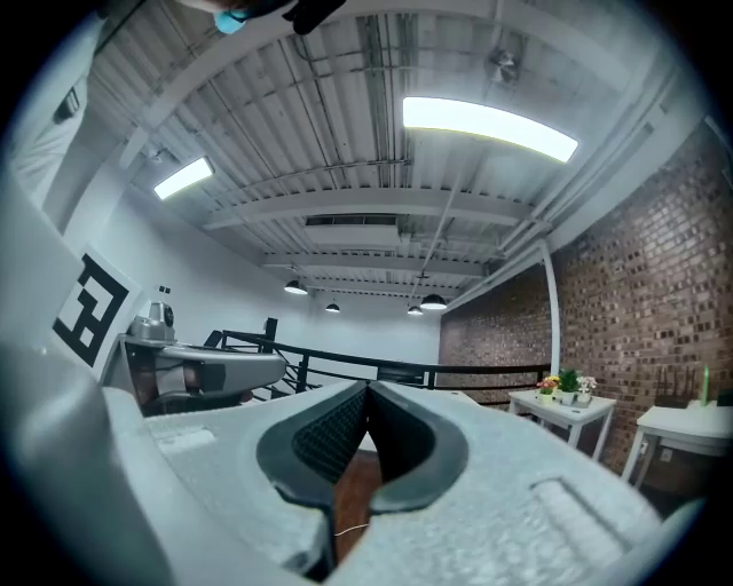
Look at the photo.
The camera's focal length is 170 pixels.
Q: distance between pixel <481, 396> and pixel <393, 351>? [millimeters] roughly 2875 mm
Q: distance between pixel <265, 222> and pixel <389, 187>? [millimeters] roughly 2387 mm
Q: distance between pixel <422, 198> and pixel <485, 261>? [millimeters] roughly 2507 mm
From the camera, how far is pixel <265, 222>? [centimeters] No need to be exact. roughly 285 cm
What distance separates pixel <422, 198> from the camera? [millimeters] roughly 1837 mm
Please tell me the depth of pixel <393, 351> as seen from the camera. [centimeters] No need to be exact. roughly 534 cm
